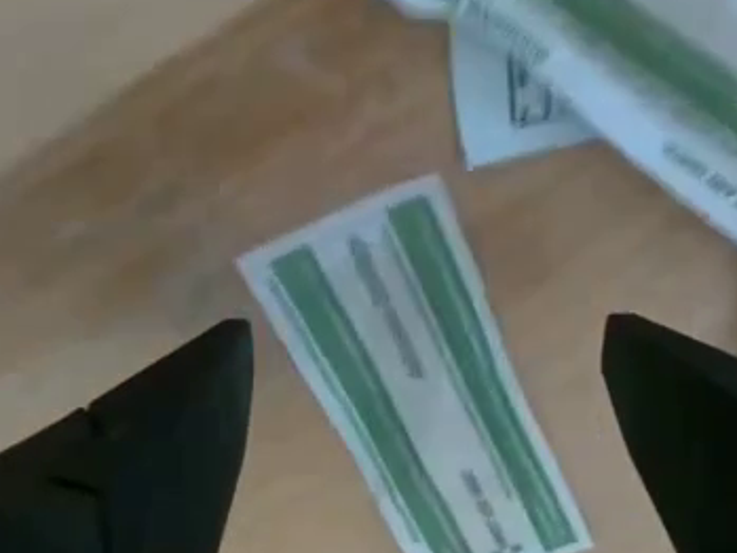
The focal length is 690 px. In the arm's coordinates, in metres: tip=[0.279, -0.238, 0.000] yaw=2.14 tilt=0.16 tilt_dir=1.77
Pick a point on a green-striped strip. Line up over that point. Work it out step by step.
Green-striped strip: at (412, 216)
Where the gripper would land: (423, 338)
Offset right in the picture ~ -0.002 m
Offset up in the picture ~ 0.021 m
Picture right, in the arm's axes = (cos(yaw), sin(yaw)) = (cos(2.14), sin(2.14)) = (-0.539, 0.842)
Picture up, in the arm's axes = (-sin(yaw), cos(yaw)) = (-0.842, -0.539)
Move = offset right * picture right + offset up * picture up = -0.002 * (-0.539, 0.842) + 0.021 * (-0.842, -0.539) = (-0.017, -0.013) m
Target = tip + move = (0.279, -0.238) + (-0.017, -0.013) = (0.262, -0.251) m
Distance to move = sqrt((-0.017)**2 + (-0.013)**2) = 0.021 m
Lined up to begin with (within 0.02 m)? 0.021 >= 0.02, so no
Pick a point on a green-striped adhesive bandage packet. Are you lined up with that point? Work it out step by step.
Green-striped adhesive bandage packet: at (366, 283)
Where the gripper would land: (423, 338)
Offset right in the picture ~ -0.010 m
Offset up in the picture ~ 0.011 m
Picture right, in the arm's axes = (cos(yaw), sin(yaw)) = (cos(2.14), sin(2.14)) = (-0.539, 0.842)
Picture up, in the arm's axes = (-sin(yaw), cos(yaw)) = (-0.842, -0.539)
Move = offset right * picture right + offset up * picture up = -0.010 * (-0.539, 0.842) + 0.011 * (-0.842, -0.539) = (-0.004, -0.014) m
Target = tip + move = (0.279, -0.238) + (-0.004, -0.014) = (0.275, -0.252) m
Distance to move = sqrt((-0.004)**2 + (-0.014)**2) = 0.015 m
Lined up (within 0.02 m)? 0.015 < 0.02, so yes
